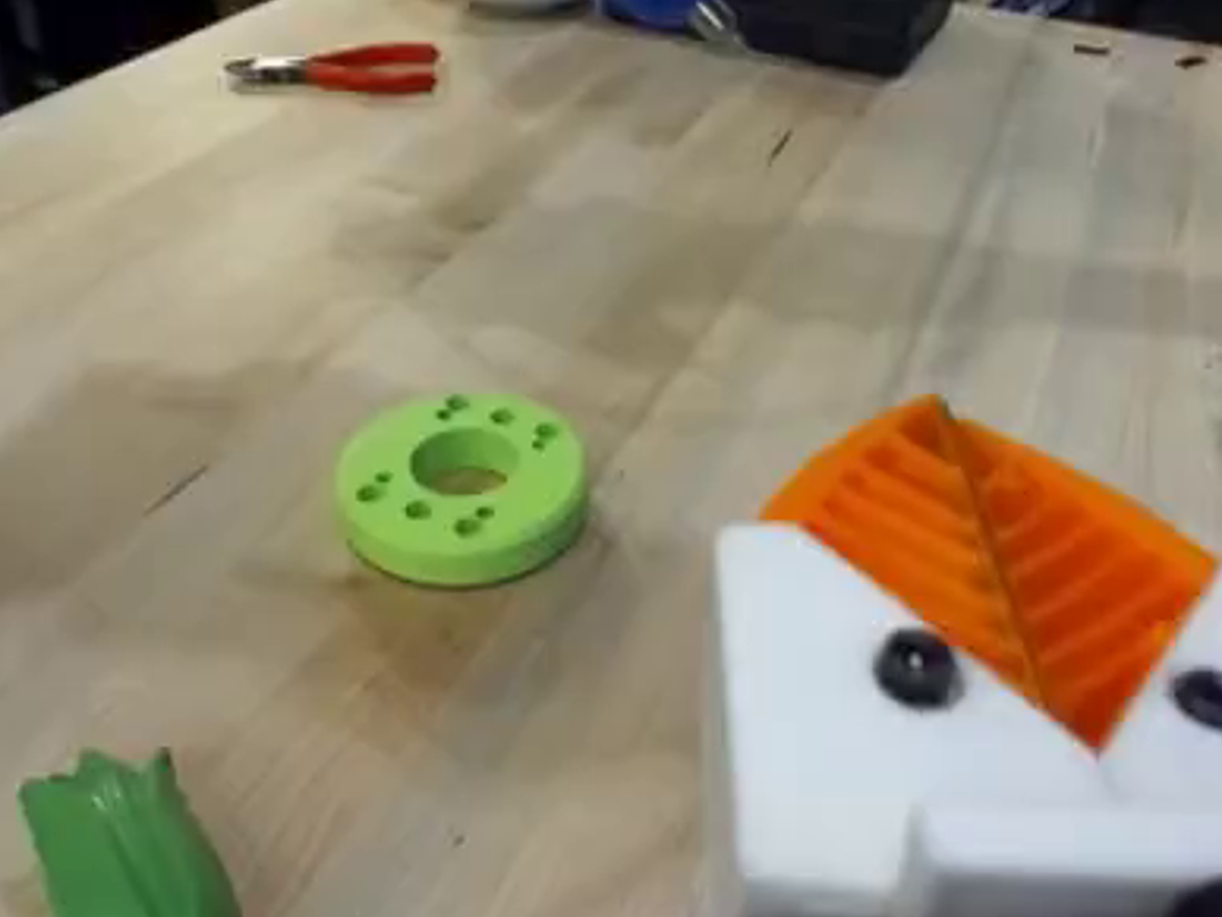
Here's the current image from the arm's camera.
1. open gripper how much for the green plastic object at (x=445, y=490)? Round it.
3 in.
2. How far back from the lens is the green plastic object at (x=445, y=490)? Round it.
17 in.
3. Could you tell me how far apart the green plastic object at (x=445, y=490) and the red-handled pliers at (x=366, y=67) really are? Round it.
16 in.
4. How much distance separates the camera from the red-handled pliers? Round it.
29 in.
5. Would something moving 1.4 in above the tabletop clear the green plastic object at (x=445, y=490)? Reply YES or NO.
YES.
